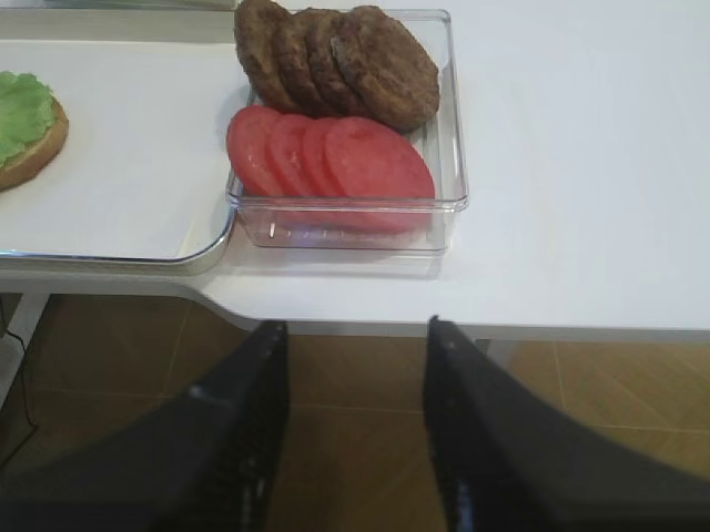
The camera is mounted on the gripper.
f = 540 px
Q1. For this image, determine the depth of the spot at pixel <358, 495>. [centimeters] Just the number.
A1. 102.0

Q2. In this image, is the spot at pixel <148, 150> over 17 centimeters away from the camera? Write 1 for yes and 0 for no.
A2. 1

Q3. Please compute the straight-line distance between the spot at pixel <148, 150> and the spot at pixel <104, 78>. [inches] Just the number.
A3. 3.9

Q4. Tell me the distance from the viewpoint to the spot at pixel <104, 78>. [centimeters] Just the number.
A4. 43.3

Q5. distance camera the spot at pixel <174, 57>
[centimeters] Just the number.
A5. 44.8

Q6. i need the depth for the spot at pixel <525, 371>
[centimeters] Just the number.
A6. 114.1

